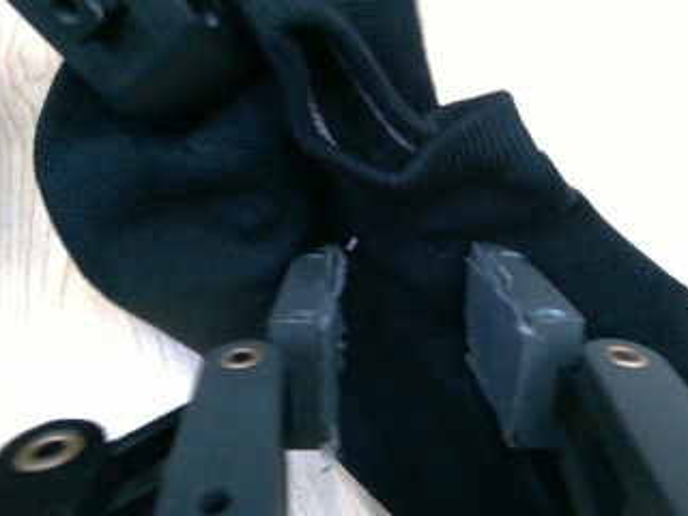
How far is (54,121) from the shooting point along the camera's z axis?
0.299 ft

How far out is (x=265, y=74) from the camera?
81 mm

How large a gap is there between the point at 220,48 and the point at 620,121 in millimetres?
113

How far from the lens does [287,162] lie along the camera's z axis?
0.290 feet

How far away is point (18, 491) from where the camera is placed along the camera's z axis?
0.05 m

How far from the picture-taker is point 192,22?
6.2 cm

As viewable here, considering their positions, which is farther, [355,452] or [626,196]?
[626,196]

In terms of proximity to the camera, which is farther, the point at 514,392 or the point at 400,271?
the point at 400,271

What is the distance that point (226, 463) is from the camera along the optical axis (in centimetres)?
4.9

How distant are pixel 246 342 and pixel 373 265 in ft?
0.12

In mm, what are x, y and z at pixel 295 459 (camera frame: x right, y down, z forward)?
(-10, 40, 94)

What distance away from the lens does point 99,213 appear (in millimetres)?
97

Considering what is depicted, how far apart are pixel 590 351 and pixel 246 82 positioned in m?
0.07

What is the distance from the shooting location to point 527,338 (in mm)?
67

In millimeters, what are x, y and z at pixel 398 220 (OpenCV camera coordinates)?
(11, -8, 93)

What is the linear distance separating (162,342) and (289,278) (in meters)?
0.06

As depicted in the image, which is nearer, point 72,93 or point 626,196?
point 72,93
